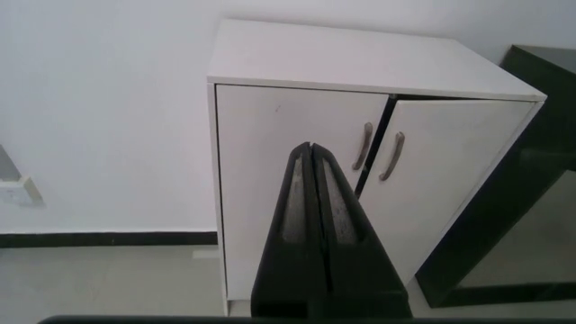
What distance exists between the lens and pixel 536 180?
0.599 meters

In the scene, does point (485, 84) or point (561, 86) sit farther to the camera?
point (561, 86)

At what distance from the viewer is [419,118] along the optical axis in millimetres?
428

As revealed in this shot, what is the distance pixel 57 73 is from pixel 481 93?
0.774 m

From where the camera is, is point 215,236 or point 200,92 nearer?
point 200,92

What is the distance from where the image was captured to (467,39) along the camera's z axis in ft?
2.098

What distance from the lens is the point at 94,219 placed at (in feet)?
2.908

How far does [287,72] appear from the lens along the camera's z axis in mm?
380

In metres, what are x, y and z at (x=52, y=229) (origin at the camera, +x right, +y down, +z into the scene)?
(-0.716, 0.198, 0.902)

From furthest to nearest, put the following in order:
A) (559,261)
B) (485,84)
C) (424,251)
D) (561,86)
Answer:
(559,261) → (424,251) → (561,86) → (485,84)

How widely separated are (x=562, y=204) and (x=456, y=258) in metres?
0.277

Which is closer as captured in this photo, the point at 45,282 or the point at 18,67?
the point at 18,67

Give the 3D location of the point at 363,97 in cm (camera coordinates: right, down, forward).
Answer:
(10.0, -8.9, 39.2)

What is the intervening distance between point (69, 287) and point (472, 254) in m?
1.129

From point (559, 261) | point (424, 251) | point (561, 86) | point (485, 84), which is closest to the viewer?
point (485, 84)

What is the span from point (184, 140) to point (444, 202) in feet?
1.947

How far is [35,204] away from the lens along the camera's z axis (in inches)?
32.68

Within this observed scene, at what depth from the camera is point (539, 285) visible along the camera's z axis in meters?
0.936

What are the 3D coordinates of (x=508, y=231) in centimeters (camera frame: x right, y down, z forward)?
(50.1, 15.1, 66.8)

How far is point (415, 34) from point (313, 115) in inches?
15.16

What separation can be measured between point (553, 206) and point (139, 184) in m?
0.990

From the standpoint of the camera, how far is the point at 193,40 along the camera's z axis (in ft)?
1.923

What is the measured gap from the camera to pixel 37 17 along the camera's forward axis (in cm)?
54.0
